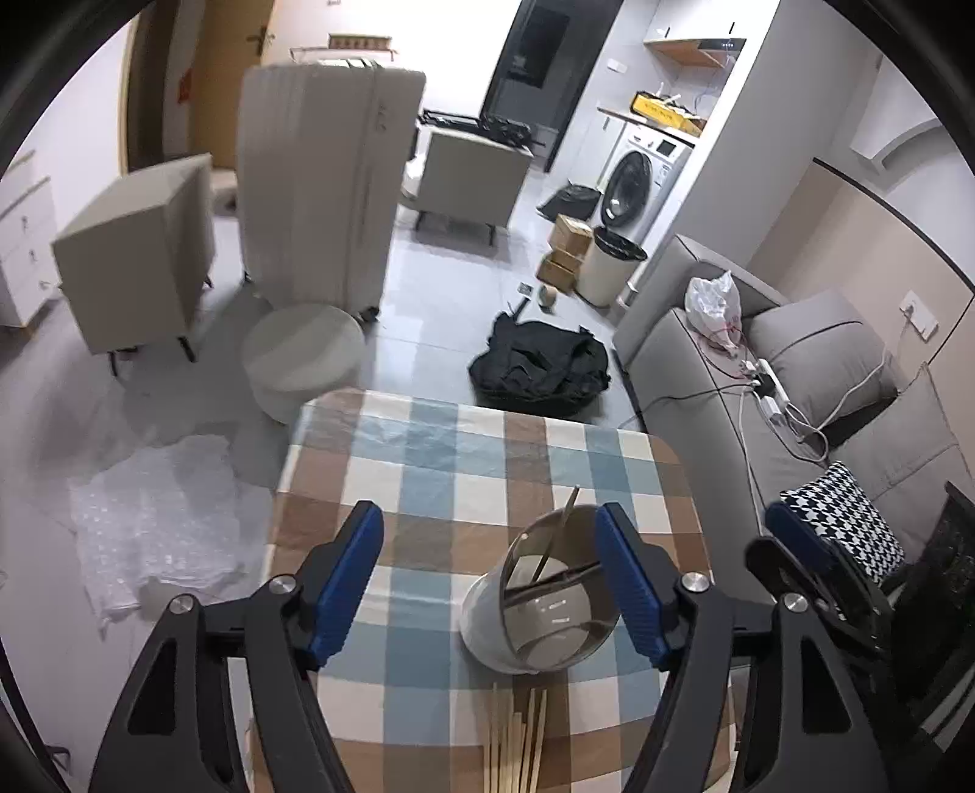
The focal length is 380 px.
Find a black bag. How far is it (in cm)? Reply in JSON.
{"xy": [536, 367], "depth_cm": 101.6}
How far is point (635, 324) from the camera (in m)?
1.158
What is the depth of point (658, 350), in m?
1.029
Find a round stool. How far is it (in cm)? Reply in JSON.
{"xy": [306, 351], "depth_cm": 70.0}
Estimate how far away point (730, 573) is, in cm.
60.5
